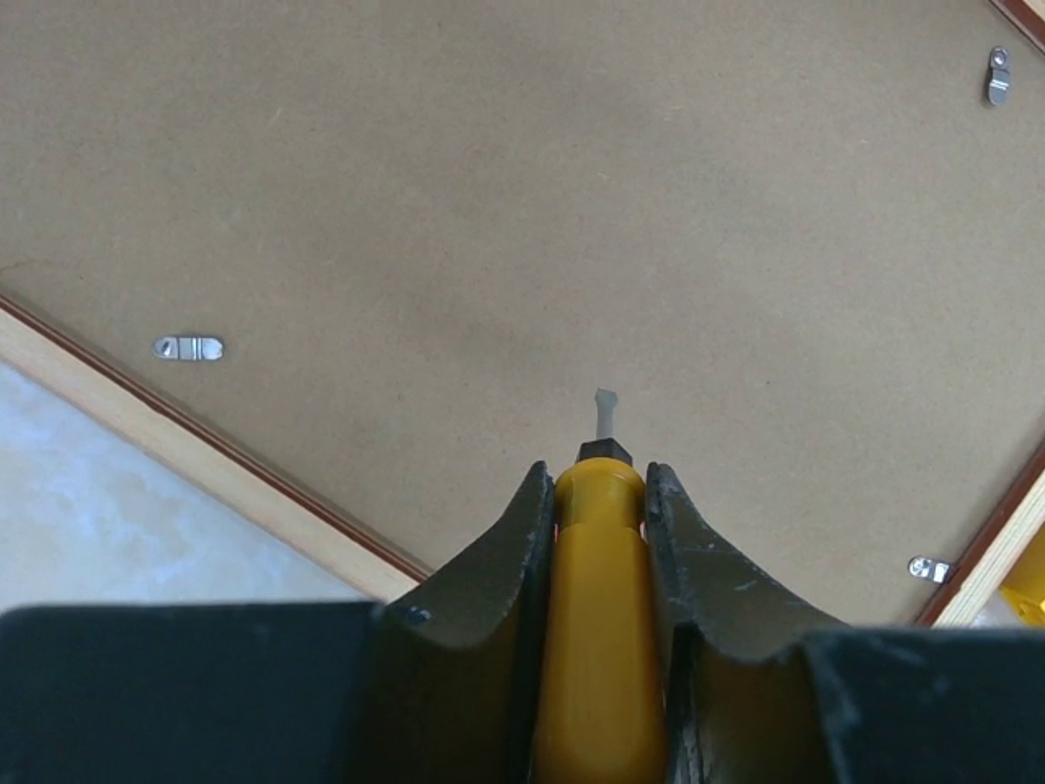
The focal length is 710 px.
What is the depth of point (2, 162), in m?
0.231
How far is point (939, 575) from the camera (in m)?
0.294
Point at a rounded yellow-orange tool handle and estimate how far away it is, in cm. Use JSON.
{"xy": [601, 730], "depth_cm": 7.8}
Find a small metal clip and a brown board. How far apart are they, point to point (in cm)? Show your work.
Small metal clip: pixel (178, 347), depth ≈ 24.3 cm
Brown board: pixel (485, 208), depth ≈ 25.3 cm
Difference across the image ≈ 11.7 cm
Depth difference = 25.3 - 24.3 = 1.0 cm
Total distance = √(difference across the image² + depth difference²) = √(11.7² + 1.0²) = 11.7 cm
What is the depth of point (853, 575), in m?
0.289
